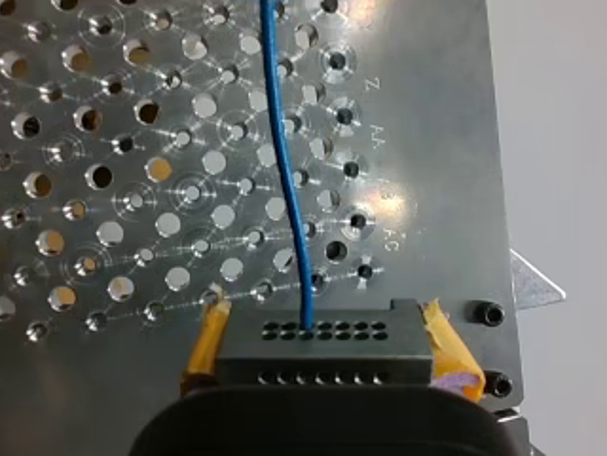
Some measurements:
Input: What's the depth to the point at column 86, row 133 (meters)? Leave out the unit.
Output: 0.200
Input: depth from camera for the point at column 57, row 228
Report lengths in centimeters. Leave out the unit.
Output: 20.1
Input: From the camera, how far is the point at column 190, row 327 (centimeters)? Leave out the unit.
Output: 21.1
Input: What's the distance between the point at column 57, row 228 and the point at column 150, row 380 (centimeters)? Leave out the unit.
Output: 6.4
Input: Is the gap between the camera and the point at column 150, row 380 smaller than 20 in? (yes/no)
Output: Yes.
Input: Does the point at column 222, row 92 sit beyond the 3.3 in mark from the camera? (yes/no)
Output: Yes.
